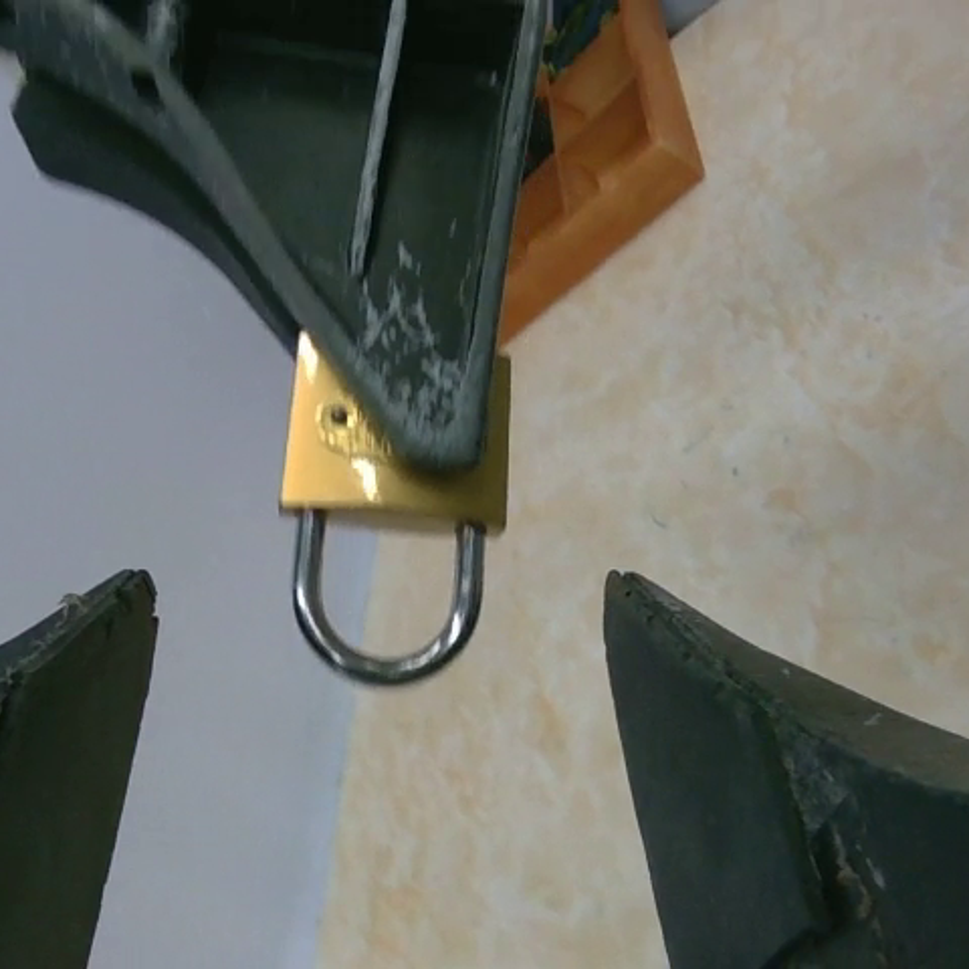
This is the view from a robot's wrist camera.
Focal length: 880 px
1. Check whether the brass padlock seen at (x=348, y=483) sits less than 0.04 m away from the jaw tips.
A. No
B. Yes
B
